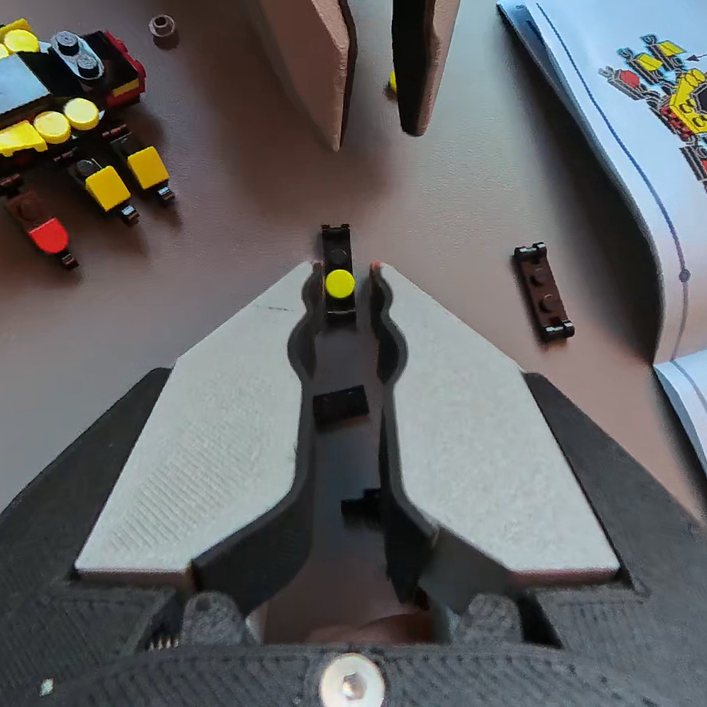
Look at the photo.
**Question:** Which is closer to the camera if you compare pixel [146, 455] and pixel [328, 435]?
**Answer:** pixel [146, 455]

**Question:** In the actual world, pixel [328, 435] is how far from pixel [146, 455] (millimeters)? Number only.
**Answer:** 72

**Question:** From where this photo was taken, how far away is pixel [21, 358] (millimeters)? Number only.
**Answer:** 145

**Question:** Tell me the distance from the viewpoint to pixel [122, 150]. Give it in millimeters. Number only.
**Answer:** 143

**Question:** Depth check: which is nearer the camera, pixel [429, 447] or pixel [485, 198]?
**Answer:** pixel [429, 447]

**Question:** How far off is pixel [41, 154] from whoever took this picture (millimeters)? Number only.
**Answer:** 141

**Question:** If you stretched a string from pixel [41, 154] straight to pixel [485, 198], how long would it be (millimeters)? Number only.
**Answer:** 126

